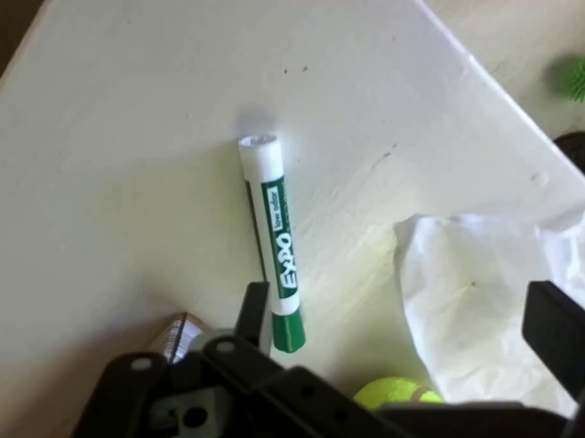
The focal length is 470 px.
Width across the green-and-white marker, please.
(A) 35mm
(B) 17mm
B
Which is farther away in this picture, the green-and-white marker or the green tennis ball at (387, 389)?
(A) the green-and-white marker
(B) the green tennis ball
B
